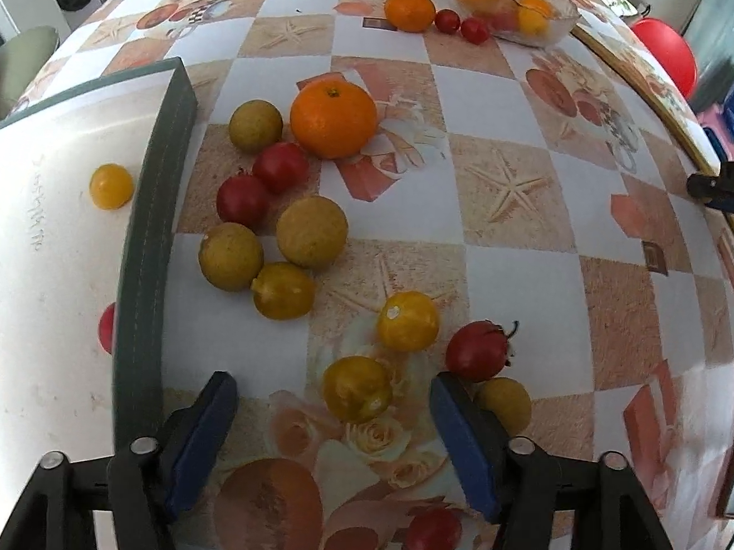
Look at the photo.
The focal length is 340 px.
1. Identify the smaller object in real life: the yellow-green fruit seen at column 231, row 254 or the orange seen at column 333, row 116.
The yellow-green fruit
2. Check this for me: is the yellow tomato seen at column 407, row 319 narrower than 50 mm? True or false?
True
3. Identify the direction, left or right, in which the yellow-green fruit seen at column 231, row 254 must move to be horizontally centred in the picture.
Right
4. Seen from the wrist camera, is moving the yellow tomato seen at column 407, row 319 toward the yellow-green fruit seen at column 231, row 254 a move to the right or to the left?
Left
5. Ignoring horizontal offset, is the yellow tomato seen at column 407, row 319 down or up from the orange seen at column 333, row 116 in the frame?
Down
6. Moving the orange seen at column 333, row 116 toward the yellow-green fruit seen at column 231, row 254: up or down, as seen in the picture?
Down
